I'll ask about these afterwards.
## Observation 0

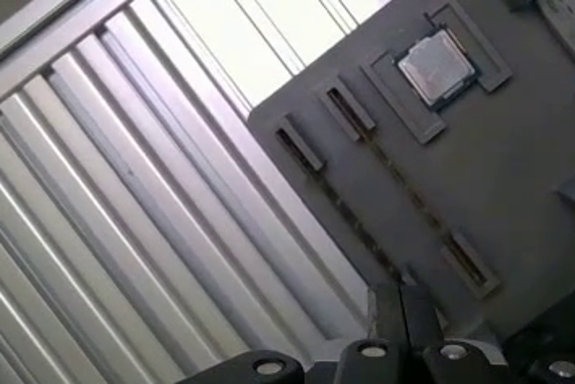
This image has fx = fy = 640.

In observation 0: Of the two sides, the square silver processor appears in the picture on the right.
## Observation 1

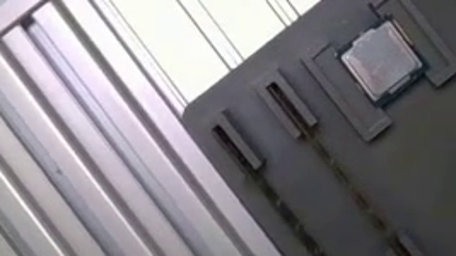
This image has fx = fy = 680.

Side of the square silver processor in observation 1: right.
